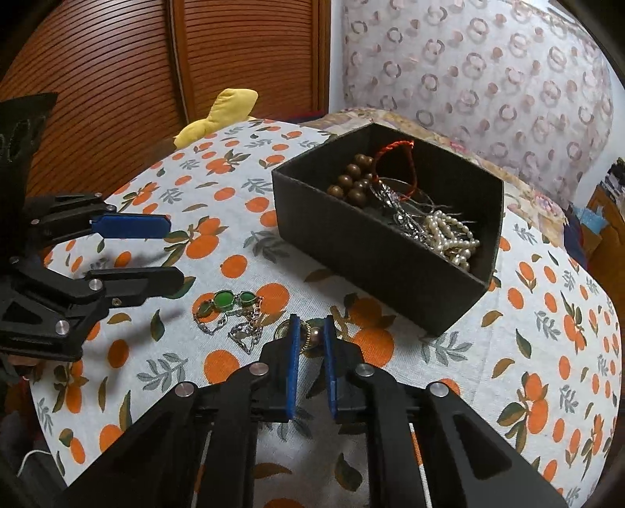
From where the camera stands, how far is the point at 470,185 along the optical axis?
0.159 metres

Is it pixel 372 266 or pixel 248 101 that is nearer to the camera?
pixel 372 266

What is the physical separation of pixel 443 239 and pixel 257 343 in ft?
0.421

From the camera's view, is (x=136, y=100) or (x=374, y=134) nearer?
(x=374, y=134)

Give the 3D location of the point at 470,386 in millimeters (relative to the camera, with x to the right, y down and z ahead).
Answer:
(93, 71, 104)

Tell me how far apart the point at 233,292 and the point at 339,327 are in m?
0.070

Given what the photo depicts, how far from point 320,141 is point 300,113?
0.960 m

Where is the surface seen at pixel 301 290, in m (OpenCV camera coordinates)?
(-0.006, 0.016, 0.148)

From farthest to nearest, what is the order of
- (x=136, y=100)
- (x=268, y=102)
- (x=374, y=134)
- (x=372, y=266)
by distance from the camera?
(x=268, y=102)
(x=136, y=100)
(x=374, y=134)
(x=372, y=266)

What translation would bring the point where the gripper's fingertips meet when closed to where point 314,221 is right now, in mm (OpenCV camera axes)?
(1, -60, 4)

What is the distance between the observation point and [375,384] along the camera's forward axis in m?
0.070

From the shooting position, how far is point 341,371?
0.081 meters

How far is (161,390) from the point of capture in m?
0.105

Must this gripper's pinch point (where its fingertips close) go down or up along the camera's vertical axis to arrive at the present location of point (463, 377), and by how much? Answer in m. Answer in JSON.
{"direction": "down", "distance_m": 0.029}

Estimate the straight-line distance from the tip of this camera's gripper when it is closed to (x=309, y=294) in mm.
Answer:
25

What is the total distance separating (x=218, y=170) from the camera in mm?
245

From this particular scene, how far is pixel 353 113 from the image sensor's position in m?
1.048

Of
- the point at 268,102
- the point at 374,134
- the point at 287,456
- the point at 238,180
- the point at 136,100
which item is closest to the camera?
the point at 287,456

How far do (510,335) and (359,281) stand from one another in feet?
0.392

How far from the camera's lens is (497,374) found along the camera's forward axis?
4.12 inches

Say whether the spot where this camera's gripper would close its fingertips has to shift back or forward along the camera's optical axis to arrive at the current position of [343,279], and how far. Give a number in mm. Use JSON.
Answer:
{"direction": "forward", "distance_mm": 23}

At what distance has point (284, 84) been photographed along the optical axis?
33.66 inches

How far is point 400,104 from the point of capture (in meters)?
1.559

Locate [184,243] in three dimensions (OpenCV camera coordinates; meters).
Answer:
(-0.101, -0.016, 0.174)

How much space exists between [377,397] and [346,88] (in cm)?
234.3

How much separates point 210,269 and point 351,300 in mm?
98

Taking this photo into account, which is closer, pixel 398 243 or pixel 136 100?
pixel 398 243
